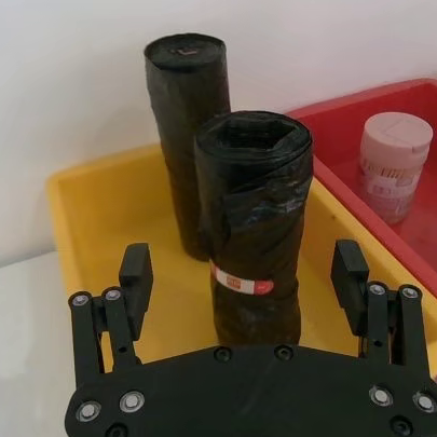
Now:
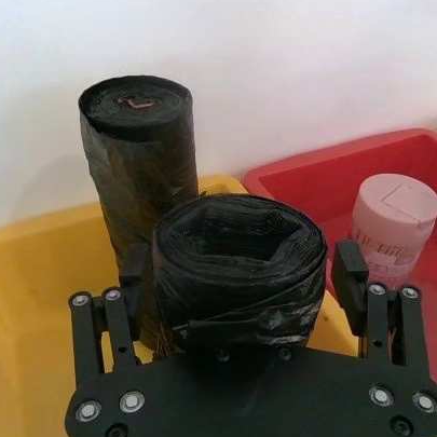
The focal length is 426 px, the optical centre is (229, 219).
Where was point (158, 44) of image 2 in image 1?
[197, 11]
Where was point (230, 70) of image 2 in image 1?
[254, 30]
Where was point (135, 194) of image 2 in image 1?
[186, 118]
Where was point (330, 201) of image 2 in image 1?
[345, 144]
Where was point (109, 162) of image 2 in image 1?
[168, 94]
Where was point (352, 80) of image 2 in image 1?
[359, 35]
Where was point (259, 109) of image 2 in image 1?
[279, 62]
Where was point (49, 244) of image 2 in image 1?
[116, 176]
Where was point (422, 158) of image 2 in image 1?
[427, 104]
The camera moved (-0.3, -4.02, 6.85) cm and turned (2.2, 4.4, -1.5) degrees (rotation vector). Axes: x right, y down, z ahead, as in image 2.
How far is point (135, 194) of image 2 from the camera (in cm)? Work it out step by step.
Same point in image 1: (186, 118)
Lens distortion: small
Without the rotation = (186, 118) rotated by (-2.2, -4.4, 1.5) degrees = (156, 133)
Parallax in y = 133 - 194 = -61 px
Pixels from centre = 133 - 219 = -86 px
Depth = (focal length · move down - pixels from centre · move ahead) / parallax = (426 · (-4.02) - (-86) · 6.85) / (-61) = (-1712.52 - (-589.1)) / (-61) = -1123.42 / (-61) = 18.4 cm
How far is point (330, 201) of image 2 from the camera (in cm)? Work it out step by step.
Same point in image 1: (345, 144)
Lens distortion: small
Without the rotation = (345, 144) rotated by (-2.2, -4.4, 1.5) degrees = (312, 164)
Parallax in y = 164 - 201 = -37 px
Pixels from centre = 164 - 219 = -55 px
Depth = (focal length · move down - pixels from centre · move ahead) / parallax = (426 · (-4.02) - (-55) · 6.85) / (-37) = (-1712.52 - (-376.75)) / (-37) = -1335.77 / (-37) = 36.1 cm
